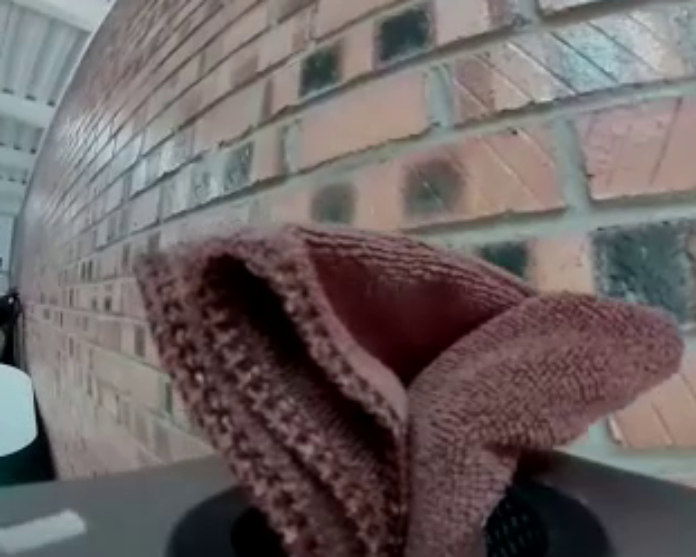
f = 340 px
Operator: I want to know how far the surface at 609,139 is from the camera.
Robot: Measured from the camera, the surface at 609,139 is 12.7 cm away.
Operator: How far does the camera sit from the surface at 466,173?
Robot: Measured from the camera, the surface at 466,173 is 17.4 cm away.
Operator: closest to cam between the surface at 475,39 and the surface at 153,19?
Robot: Of the two, the surface at 475,39 and the surface at 153,19, the one nearest the camera is the surface at 475,39.
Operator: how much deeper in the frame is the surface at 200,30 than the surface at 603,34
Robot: The additional distance from the camera to the surface at 200,30, beyond the surface at 603,34, is 29.4 cm.
